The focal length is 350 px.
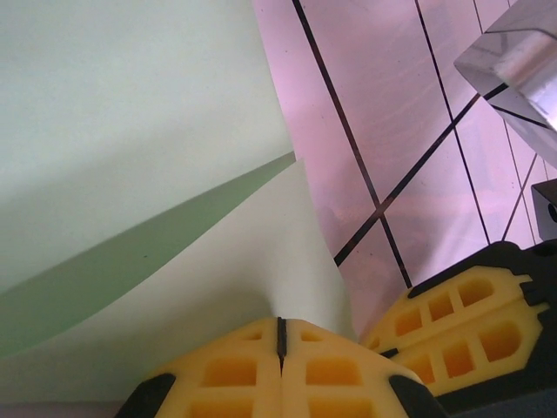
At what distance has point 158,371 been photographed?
0.07m

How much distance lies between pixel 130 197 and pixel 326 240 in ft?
0.22

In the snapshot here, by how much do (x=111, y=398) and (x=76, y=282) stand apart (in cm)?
2.4

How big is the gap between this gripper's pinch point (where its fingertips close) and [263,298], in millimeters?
11

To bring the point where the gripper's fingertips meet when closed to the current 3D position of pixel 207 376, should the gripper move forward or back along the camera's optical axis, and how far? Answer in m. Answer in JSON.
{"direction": "back", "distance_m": 0.026}

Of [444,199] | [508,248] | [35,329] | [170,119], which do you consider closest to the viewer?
[35,329]

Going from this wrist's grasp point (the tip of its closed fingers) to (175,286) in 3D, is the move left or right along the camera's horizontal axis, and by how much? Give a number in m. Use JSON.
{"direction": "left", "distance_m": 0.025}

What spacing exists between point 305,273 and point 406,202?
0.242 feet

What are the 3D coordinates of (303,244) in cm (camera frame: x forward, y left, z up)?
(11.1, -0.8, -1.1)

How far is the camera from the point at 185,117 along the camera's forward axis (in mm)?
87

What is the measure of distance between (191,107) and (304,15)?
6.2 cm

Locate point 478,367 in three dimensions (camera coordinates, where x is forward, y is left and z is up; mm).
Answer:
(85, -50, -39)

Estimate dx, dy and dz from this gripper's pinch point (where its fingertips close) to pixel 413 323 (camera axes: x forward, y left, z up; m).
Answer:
(0.023, -0.045, -0.004)

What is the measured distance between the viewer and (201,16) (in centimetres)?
9.2

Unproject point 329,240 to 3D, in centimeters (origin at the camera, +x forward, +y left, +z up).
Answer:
(12.0, -1.8, -1.0)

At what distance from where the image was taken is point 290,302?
0.342ft

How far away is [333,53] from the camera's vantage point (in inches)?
5.12

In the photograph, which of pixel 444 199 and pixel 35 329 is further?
pixel 444 199

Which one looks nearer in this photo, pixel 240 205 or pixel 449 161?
pixel 240 205

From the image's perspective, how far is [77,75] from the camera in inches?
2.80

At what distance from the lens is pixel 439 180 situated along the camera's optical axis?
184 mm

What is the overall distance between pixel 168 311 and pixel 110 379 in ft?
0.05

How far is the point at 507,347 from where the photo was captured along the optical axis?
3.54 inches

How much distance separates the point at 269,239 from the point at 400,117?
100 mm

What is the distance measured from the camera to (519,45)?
6.2cm

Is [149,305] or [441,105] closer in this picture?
[149,305]

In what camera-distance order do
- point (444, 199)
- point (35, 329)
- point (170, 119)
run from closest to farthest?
point (35, 329) < point (170, 119) < point (444, 199)
